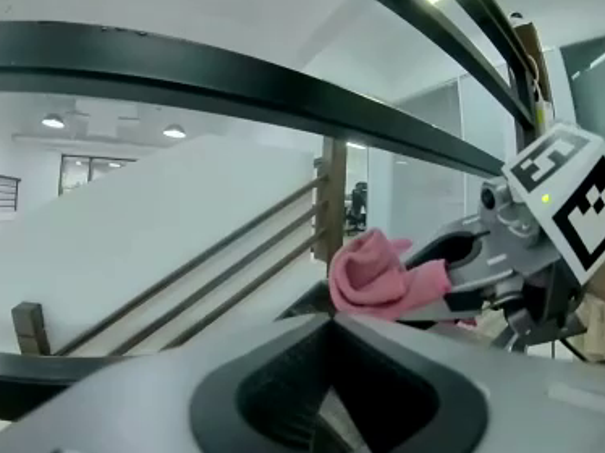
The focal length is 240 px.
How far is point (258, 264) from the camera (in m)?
1.46
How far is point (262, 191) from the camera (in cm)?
151.4
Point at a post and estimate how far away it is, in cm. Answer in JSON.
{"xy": [332, 162], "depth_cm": 169.2}
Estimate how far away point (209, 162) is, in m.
1.36
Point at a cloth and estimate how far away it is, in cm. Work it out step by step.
Position in the image: (369, 279)
Opposite edges: (330, 265), (449, 286)
Span in pixels = √((449 − 330)² + (286 − 265)²) = 121 px
Real span ≈ 8.6 cm
Depth = focal length × real span ÷ span in pixels = 240 × 8.6 ÷ 121 = 17.1 cm
